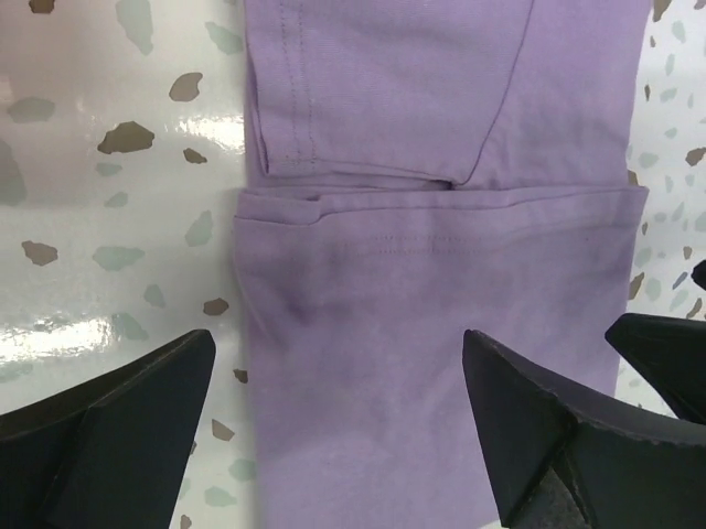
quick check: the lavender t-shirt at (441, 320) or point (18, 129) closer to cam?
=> Point (18, 129), it seems.
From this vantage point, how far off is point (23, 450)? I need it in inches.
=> It's about 2.5 in away.
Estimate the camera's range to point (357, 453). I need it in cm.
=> Close to 22.7 cm.
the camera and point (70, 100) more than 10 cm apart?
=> Yes
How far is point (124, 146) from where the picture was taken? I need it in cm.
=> Point (124, 146) sits about 15.7 cm away.
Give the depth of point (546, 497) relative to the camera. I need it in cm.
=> That's 8.4 cm.
